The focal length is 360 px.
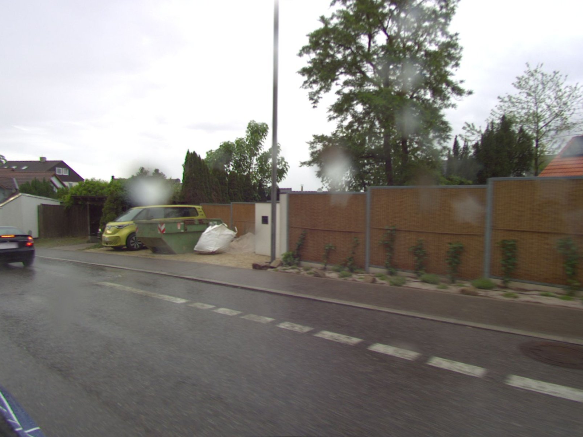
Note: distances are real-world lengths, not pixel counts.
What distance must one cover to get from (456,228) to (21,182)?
176ft

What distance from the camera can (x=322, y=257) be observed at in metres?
9.25

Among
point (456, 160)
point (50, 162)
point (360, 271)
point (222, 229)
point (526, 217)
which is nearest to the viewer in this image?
point (526, 217)

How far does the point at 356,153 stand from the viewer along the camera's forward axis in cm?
1690

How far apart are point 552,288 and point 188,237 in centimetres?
1128

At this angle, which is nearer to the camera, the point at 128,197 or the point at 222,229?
the point at 222,229

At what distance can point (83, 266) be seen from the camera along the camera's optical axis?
10665 mm

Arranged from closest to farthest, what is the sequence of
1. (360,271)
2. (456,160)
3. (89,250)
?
(360,271) → (89,250) → (456,160)

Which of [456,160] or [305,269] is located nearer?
[305,269]

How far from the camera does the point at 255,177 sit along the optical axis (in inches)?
1351

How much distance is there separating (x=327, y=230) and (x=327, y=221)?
0.23 metres

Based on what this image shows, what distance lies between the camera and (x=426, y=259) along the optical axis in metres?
7.48

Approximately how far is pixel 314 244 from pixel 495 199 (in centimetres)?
428

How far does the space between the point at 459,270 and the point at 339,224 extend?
114 inches

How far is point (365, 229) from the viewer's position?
8407 mm

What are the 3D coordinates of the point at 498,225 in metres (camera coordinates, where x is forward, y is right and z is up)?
(6.60, 3.76, -0.13)

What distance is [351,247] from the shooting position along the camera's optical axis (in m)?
8.69

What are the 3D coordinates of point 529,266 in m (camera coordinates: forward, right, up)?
(6.30, 4.12, -0.81)

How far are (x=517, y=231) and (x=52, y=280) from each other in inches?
399

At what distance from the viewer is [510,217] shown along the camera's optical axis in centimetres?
647

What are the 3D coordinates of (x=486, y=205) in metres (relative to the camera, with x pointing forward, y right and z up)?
(6.70, 3.59, 0.24)

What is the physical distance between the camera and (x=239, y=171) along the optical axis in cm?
2837

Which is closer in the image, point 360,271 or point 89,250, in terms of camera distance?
point 360,271
